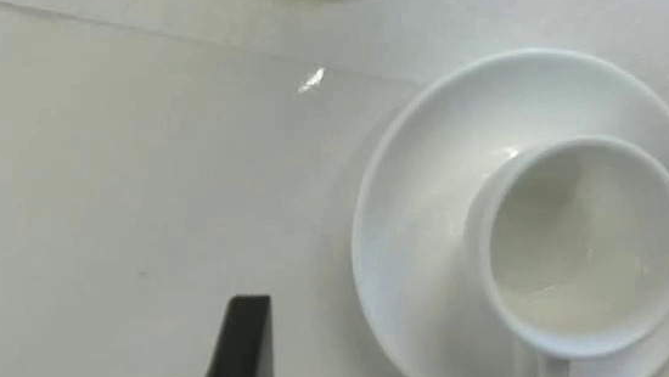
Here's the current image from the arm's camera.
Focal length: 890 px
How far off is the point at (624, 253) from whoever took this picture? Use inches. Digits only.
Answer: 10.9
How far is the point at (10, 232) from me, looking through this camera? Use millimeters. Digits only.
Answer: 277
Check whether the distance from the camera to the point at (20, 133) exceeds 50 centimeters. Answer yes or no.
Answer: no
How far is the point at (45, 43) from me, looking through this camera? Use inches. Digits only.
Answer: 10.9
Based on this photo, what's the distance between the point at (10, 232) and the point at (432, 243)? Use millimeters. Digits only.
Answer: 133
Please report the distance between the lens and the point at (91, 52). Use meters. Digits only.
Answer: 0.278
